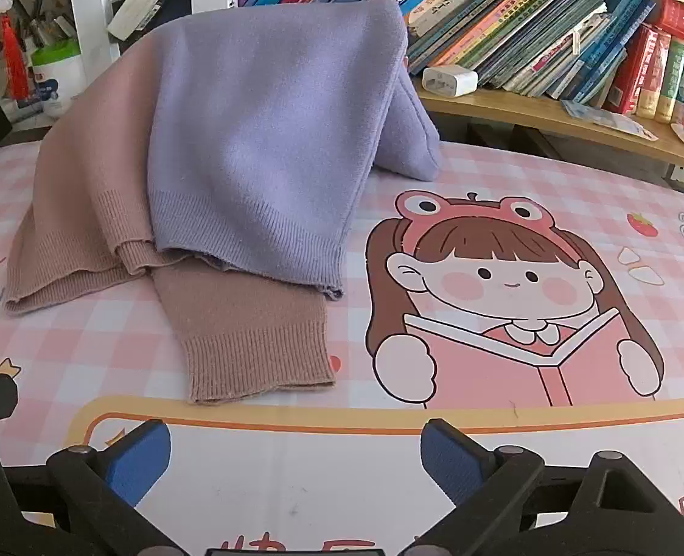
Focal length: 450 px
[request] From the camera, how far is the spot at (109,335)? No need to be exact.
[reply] ~24 cm
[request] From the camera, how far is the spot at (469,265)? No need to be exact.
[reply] ~30 cm
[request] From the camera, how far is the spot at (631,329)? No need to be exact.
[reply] ~27 cm
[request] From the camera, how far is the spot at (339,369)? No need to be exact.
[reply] ~23 cm
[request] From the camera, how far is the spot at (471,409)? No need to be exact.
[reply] ~22 cm
